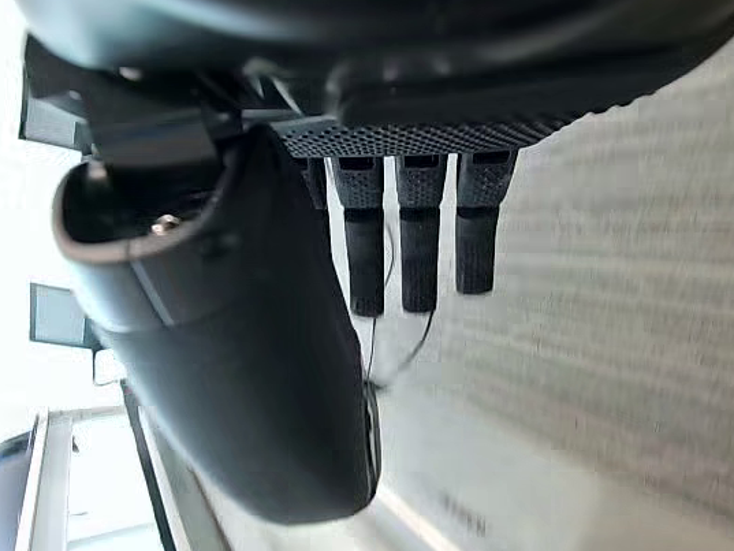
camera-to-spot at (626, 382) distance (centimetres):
61.1
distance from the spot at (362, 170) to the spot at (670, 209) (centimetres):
63.3
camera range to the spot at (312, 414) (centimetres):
6.6
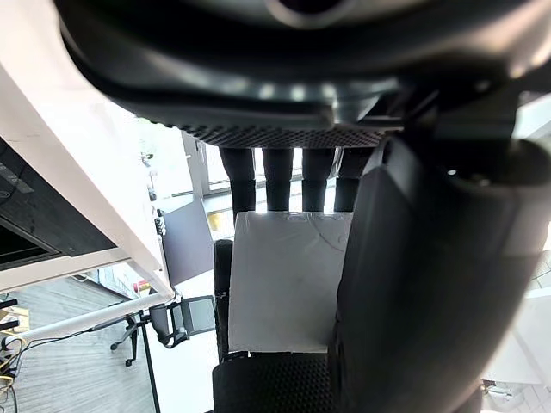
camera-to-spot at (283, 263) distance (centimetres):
9.0
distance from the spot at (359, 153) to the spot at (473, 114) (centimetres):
6.3
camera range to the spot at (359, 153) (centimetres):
10.4
